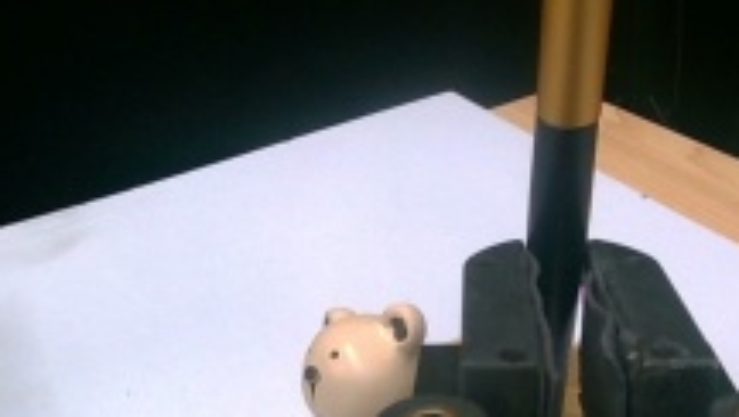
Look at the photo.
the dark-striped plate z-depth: dark-striped plate not found
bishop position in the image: not visible
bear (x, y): (360, 370)
